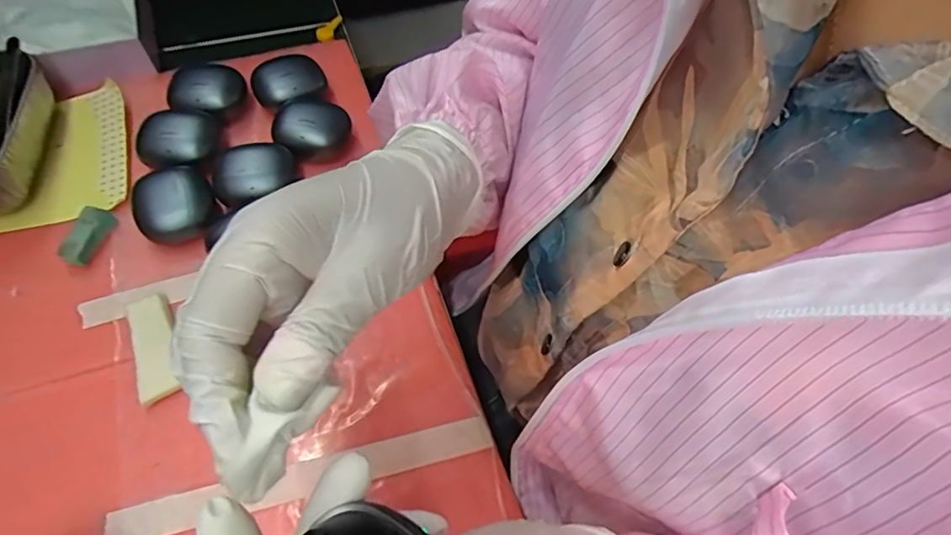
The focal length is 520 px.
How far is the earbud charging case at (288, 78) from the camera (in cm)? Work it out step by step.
Endpoints: (252, 91), (321, 67)
True span ≈ 5.9 cm
Apparent span = √((321 − 252)² + (91 − 67)²) = 73 px
Depth = focal length × true span / apparent span = 520 × 5.9 / 73 = 42.0 cm
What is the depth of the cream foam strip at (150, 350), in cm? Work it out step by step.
Endpoints: (147, 297), (161, 399)
True span ≈ 6.3 cm
Apparent span = √((161 − 147)² + (399 − 297)²) = 103 px
Depth = focal length × true span / apparent span = 520 × 6.3 / 103 = 31.8 cm
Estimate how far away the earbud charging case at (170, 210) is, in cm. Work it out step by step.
Endpoints: (131, 207), (219, 208)
True span ≈ 6.1 cm
Apparent span = √((219 − 131)² + (208 − 207)²) = 88 px
Depth = focal length × true span / apparent span = 520 × 6.1 / 88 = 36.0 cm
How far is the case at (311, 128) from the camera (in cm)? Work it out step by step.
Endpoints: (271, 128), (351, 128)
True span ≈ 6.2 cm
Apparent span = 351 − 271 = 80 px
Depth = focal length × true span / apparent span = 520 × 6.2 / 80 = 40.3 cm
